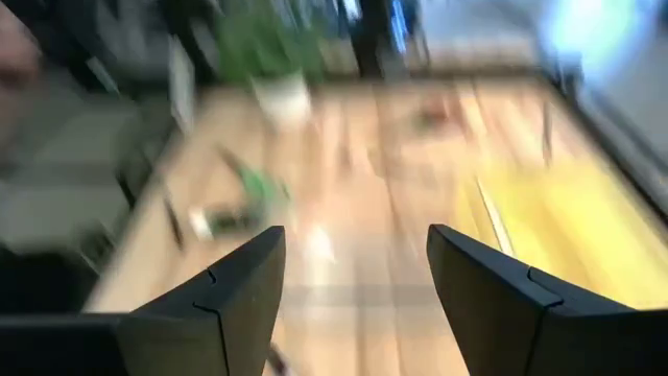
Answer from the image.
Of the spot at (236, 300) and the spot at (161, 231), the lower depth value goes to the spot at (236, 300).
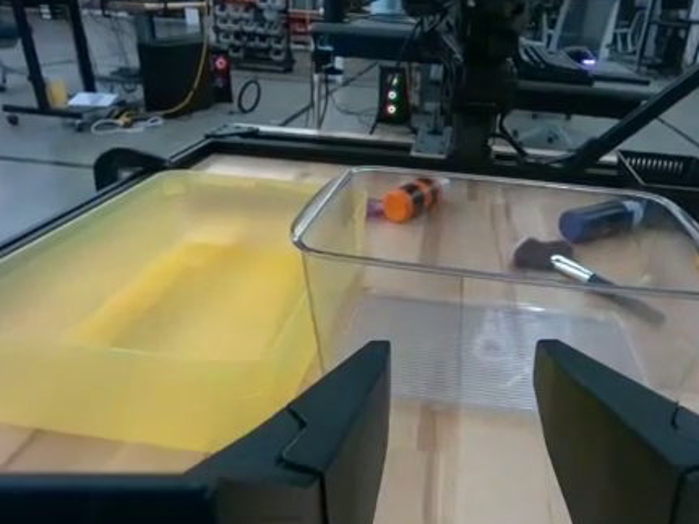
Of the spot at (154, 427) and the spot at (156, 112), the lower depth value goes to the spot at (154, 427).
